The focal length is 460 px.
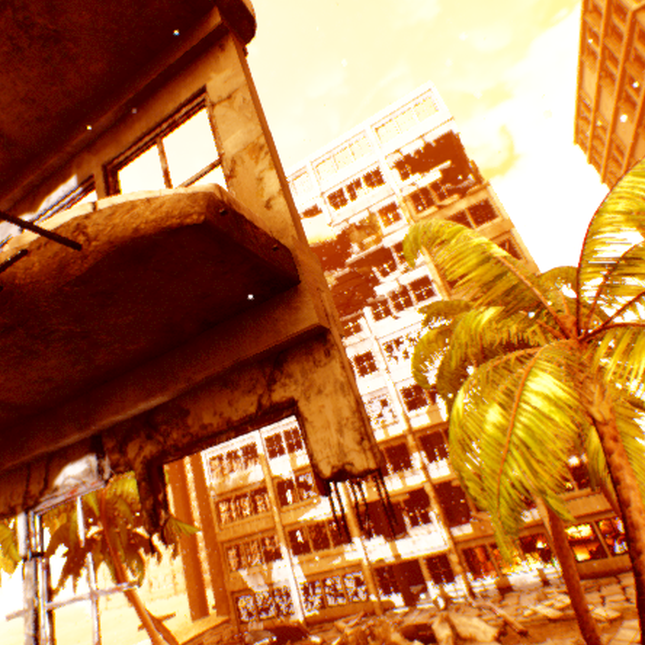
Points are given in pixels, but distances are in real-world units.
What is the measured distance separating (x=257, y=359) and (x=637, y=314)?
16.9 ft

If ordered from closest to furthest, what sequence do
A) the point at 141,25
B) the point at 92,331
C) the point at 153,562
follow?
the point at 92,331 → the point at 141,25 → the point at 153,562

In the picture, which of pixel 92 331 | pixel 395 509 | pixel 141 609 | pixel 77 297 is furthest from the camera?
pixel 395 509

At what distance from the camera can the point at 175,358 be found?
132 inches

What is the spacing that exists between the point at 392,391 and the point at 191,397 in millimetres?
26445

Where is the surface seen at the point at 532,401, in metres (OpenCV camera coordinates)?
(2.27, 0.86, 5.47)

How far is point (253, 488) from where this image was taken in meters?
31.8

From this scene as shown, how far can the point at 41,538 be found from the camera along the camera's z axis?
3884 millimetres

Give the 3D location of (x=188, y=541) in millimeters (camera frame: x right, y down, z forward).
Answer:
(-12686, 20254, 42585)

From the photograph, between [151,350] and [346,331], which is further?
[346,331]

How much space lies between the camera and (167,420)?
11.4ft

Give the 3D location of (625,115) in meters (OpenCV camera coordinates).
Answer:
(25.47, -17.78, 42.57)

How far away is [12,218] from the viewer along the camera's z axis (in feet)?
6.09

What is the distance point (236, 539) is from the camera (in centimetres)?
3151

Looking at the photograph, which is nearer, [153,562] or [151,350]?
[151,350]

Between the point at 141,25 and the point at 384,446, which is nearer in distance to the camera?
the point at 141,25

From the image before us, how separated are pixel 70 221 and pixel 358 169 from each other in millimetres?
33411

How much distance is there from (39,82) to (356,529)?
1123 inches

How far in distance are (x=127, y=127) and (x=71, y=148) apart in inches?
28.5

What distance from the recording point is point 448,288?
29.4m

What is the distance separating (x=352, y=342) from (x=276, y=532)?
13318 millimetres

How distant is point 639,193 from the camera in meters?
5.81

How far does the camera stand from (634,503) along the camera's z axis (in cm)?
592
